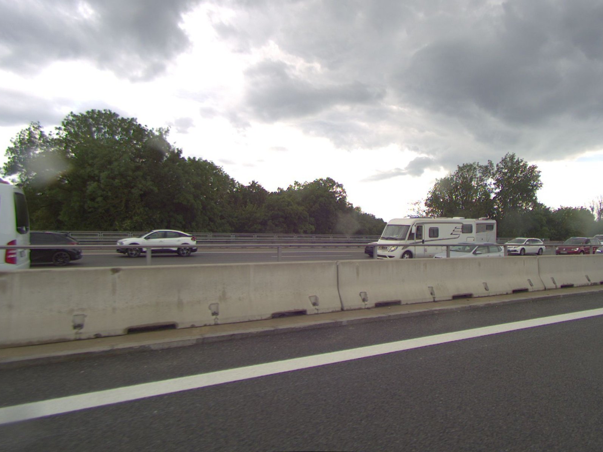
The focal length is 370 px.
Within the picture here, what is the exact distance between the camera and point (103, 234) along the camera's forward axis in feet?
89.3

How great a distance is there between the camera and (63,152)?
4707cm

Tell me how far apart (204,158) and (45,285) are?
261 ft

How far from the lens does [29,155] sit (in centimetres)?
4845

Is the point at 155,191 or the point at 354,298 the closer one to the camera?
the point at 354,298

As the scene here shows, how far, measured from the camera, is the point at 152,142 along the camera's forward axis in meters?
44.6

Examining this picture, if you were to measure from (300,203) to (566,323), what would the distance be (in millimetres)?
72539

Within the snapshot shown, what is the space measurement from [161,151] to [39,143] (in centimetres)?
1563

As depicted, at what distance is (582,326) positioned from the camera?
5701mm

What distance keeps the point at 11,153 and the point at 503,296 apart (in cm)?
6017

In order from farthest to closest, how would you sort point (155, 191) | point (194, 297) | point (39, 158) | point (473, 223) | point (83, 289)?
1. point (155, 191)
2. point (39, 158)
3. point (473, 223)
4. point (194, 297)
5. point (83, 289)

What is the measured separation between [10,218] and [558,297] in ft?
42.9

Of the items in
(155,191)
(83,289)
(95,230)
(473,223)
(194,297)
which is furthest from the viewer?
(155,191)

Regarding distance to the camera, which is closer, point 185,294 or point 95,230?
point 185,294

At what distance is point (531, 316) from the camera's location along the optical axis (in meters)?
6.24

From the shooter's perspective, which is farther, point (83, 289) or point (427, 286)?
point (427, 286)

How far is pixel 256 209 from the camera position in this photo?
74082 mm

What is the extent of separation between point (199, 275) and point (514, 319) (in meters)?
5.10

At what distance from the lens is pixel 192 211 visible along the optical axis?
186ft

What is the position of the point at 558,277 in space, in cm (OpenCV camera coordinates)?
(678, 131, 950)

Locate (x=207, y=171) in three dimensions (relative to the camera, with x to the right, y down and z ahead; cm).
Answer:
(-1282, -703, 5116)

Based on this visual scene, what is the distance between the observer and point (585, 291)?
9.02 meters

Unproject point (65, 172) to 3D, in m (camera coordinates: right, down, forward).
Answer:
(-28.42, -6.19, 46.07)
